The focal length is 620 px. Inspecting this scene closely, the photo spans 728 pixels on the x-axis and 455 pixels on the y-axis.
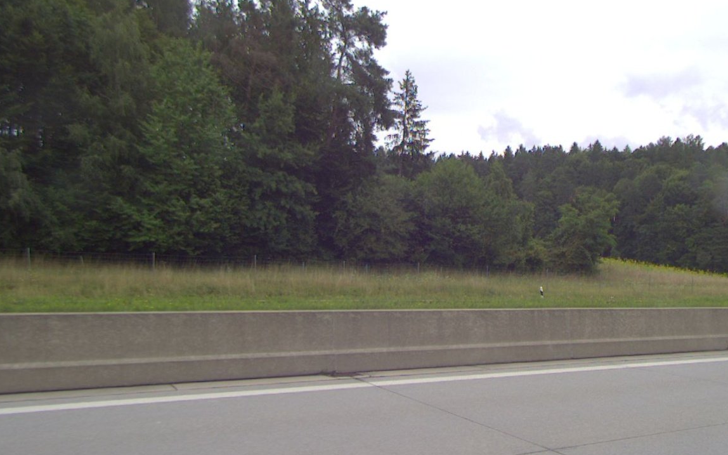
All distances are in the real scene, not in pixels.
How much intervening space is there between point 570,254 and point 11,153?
4289 centimetres

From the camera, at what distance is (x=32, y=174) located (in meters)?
38.1

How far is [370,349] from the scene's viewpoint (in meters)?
10.2

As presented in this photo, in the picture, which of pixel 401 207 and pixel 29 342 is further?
pixel 401 207

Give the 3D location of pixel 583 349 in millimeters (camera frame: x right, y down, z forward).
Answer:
(4430, 2351, 12156)

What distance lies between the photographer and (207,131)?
3834 cm

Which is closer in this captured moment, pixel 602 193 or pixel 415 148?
pixel 602 193

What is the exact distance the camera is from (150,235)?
36.7 metres

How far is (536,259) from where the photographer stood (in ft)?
177

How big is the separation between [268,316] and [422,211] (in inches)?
1596

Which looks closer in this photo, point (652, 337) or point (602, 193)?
point (652, 337)

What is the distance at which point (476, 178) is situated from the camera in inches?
2008

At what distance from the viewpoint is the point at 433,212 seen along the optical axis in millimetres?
48014

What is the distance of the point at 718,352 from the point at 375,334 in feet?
24.2

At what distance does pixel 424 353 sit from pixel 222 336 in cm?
343

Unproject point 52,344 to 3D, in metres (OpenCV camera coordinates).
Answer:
(-4.03, 1.48, 8.39)

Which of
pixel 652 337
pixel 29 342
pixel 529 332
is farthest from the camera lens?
pixel 652 337

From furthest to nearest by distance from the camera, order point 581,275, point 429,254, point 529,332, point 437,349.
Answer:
point 581,275
point 429,254
point 529,332
point 437,349

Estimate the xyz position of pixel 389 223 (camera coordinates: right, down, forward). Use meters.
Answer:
(1.89, -0.23, 45.91)

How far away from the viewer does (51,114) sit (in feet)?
122

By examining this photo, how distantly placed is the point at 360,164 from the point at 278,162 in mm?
9641

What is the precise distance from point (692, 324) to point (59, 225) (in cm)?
3367

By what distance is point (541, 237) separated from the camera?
57662 mm
